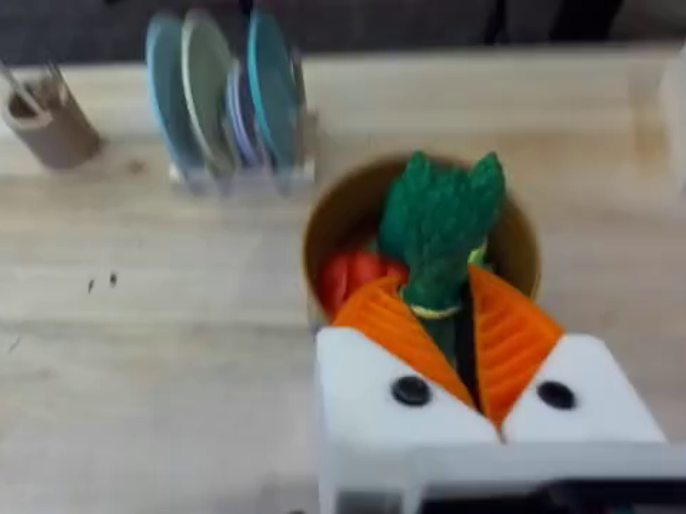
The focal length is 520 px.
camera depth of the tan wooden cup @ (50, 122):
0.42 m
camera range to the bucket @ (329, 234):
0.35 m
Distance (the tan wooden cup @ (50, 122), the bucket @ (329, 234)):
0.27 m
